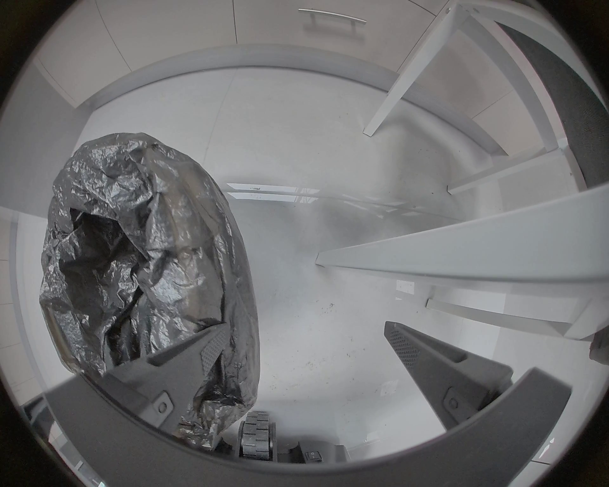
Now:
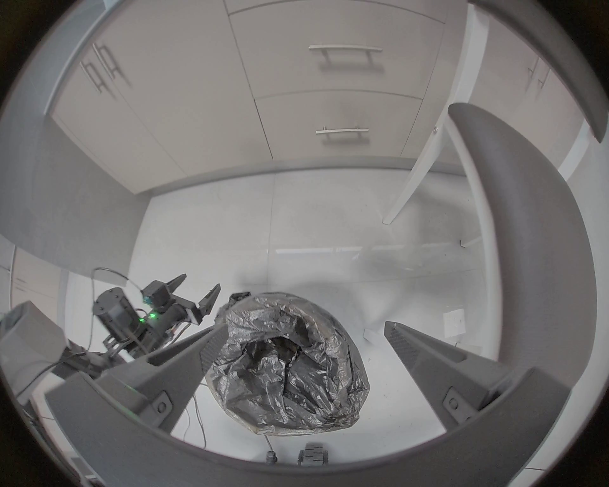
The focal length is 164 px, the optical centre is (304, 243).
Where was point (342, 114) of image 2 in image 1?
out of view
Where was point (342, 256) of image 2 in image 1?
[307, 161]
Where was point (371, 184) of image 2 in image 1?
[355, 96]
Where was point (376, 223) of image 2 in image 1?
[356, 134]
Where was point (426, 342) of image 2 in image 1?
on the gripper
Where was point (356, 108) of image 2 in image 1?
out of view
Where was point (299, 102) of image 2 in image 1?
out of view
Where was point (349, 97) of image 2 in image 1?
out of view
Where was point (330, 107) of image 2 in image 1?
out of view
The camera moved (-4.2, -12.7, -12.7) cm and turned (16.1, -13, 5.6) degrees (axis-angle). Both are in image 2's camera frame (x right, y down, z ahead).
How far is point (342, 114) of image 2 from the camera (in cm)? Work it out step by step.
In image 1: out of view, so can't triangulate
Depth: about 37.3 cm
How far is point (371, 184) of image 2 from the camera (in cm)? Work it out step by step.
In image 1: (355, 96)
Lens distortion: too large to triangulate
Depth: about 59.5 cm
